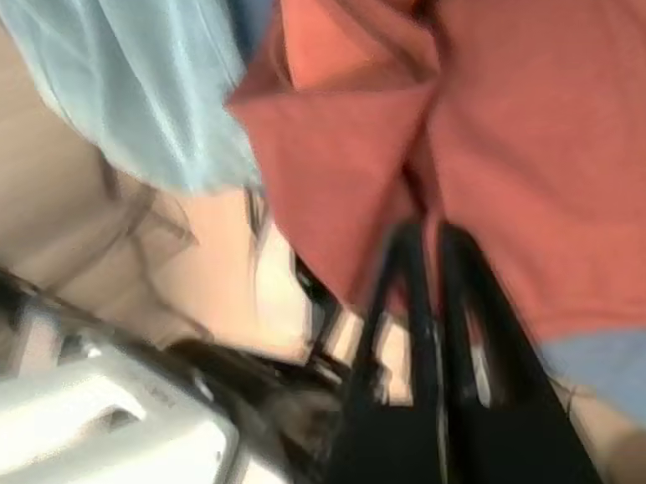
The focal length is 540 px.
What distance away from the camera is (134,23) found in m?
0.348

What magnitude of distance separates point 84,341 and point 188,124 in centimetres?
34.0

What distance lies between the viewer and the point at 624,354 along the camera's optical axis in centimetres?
25.4

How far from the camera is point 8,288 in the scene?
2.221 ft

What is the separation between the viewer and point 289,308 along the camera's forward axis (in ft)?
3.619

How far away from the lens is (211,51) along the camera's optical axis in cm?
33.7

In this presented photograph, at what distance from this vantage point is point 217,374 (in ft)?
1.947

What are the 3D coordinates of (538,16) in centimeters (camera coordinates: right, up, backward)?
(7.6, 8.0, -18.1)

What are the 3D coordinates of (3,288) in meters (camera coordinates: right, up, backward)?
(-0.377, -0.055, -0.684)

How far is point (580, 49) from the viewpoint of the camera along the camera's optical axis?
0.179 meters

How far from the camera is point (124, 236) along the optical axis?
1.933 m

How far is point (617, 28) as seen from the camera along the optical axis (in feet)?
0.566

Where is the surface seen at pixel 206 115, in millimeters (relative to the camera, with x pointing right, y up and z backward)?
(-79, 87, -378)
